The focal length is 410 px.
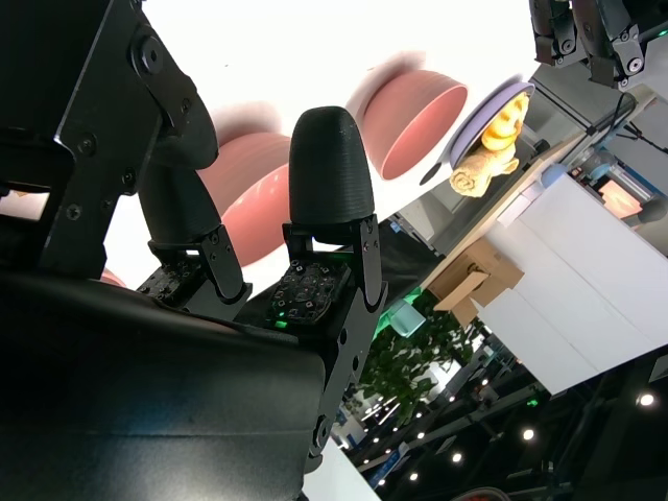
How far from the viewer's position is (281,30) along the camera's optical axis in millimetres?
267

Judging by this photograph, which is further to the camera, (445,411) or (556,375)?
(445,411)

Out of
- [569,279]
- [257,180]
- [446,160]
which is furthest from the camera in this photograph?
[569,279]

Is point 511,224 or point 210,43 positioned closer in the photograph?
point 210,43

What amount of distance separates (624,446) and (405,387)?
1802 millimetres

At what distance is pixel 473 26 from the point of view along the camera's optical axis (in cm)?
47.5

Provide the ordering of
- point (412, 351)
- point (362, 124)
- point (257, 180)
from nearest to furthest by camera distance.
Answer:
point (257, 180) → point (362, 124) → point (412, 351)

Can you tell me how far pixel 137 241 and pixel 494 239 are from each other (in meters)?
2.154

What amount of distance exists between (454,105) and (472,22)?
0.108 m

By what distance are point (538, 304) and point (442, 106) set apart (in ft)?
6.645

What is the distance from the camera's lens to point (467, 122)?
66.3cm

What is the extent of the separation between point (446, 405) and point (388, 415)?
0.699 metres

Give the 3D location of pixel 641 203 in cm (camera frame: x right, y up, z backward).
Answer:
(179.2, 29.7, -239.5)

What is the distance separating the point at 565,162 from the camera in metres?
2.158

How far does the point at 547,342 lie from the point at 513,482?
1978 millimetres

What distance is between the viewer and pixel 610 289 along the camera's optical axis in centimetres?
194.9

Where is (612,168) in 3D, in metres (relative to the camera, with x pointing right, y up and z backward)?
(1.649, 0.508, -2.439)

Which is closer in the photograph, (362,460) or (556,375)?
(556,375)

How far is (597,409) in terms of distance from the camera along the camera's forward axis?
3.435 meters

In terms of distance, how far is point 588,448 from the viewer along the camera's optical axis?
10.400ft

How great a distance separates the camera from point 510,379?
4.433 meters

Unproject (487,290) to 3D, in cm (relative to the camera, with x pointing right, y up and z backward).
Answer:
(82.1, -20.3, -223.5)

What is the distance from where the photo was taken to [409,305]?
115.9 centimetres
